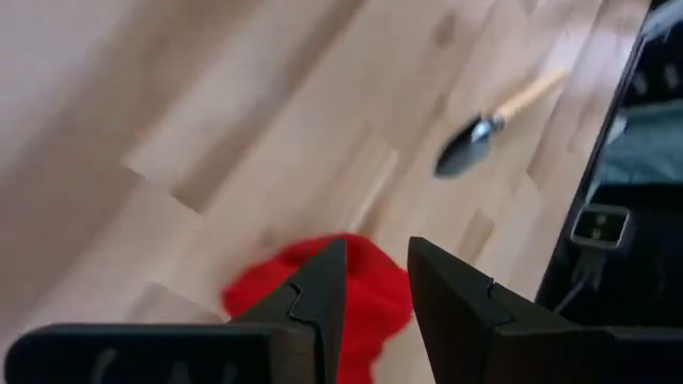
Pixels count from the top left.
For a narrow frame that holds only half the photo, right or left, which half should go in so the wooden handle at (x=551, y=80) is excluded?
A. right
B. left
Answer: B. left
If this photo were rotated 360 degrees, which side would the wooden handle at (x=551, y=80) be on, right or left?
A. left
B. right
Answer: B. right
